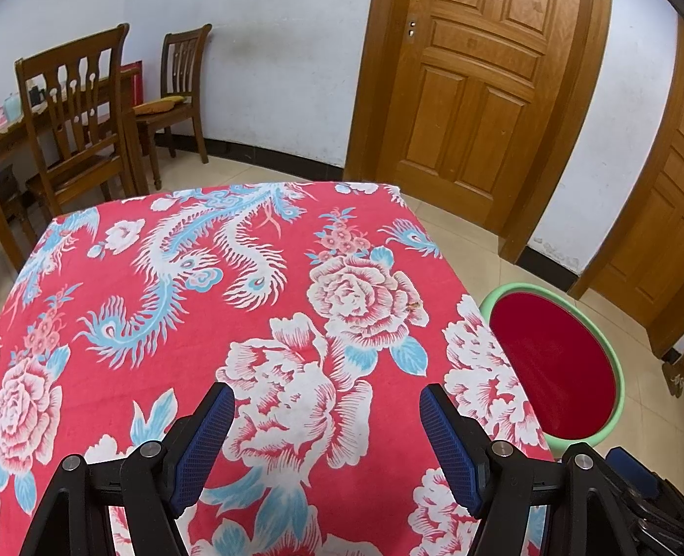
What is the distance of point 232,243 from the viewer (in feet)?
1.057

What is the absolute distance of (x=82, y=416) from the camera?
6.06 inches

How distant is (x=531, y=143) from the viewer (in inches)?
46.15

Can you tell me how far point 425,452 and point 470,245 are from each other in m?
1.384

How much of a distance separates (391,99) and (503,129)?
584 millimetres

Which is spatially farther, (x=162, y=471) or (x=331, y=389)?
(x=331, y=389)

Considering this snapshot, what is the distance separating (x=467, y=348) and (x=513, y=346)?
0.843ft

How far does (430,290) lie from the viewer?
31.2cm

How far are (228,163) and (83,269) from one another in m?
1.683

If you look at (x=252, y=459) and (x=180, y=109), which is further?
(x=180, y=109)

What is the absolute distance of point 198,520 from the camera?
129mm

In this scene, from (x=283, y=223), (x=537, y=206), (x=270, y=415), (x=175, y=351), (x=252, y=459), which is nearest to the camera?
(x=252, y=459)

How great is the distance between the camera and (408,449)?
0.188 meters

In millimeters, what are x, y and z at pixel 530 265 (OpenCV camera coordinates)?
(955, -86, 1328)

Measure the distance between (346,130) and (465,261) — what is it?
2.785ft

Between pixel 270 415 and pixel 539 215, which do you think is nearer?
pixel 270 415

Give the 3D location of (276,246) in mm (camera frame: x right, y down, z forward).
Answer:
(-72, -36, 329)

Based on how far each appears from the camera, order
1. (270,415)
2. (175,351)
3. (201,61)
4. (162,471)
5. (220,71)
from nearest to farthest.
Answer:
(162,471) < (270,415) < (175,351) < (201,61) < (220,71)

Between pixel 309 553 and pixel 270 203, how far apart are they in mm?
385

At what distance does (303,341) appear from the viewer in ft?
0.798

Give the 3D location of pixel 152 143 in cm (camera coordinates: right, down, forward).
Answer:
(-99.6, -74.9, 128.3)

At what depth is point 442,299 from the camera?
0.305m

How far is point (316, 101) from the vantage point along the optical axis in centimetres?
134.4
